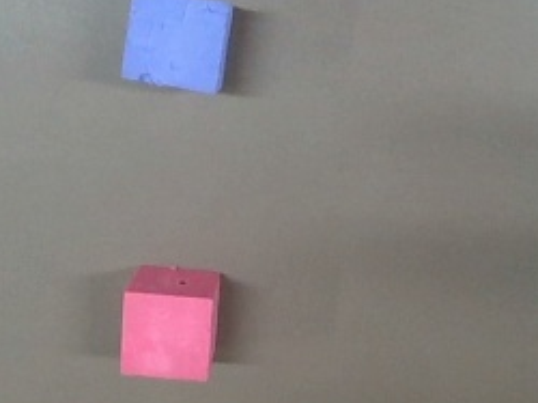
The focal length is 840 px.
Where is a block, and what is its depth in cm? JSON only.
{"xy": [179, 33], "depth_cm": 52.8}
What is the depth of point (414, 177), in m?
0.605
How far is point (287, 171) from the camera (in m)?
0.602
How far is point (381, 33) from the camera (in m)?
0.588
